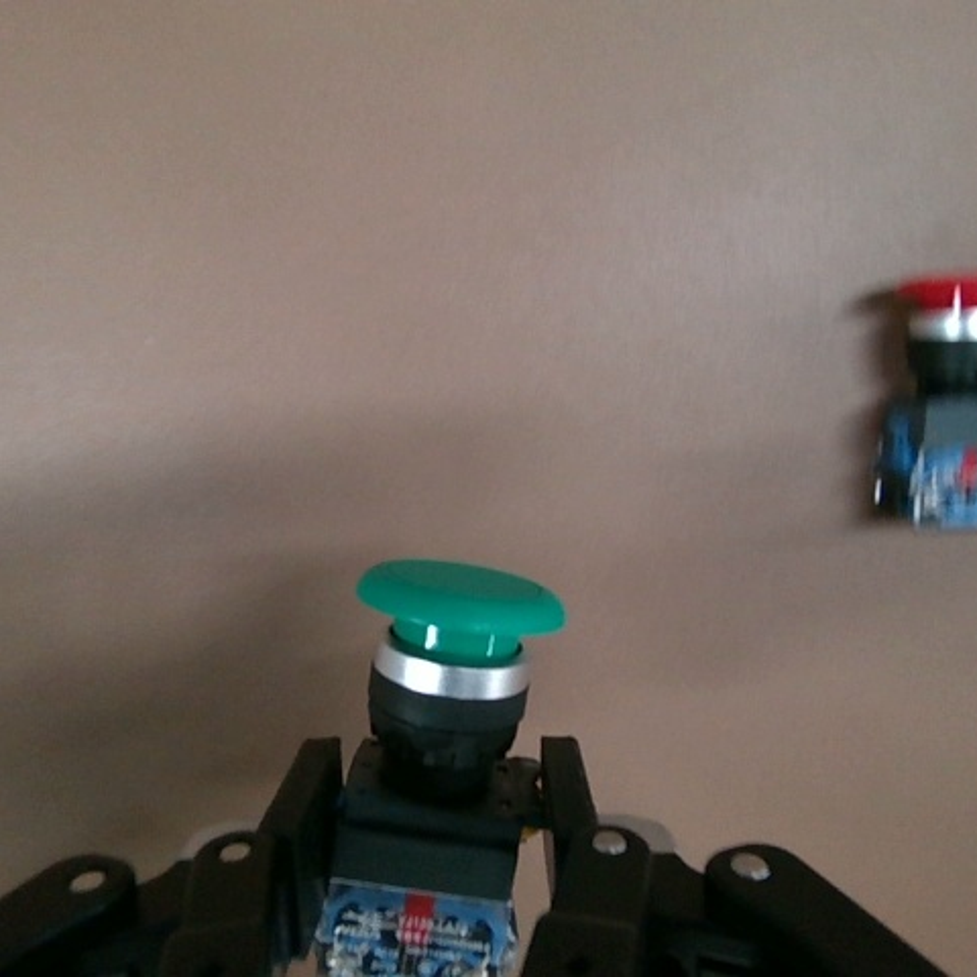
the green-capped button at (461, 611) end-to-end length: 0.036 m
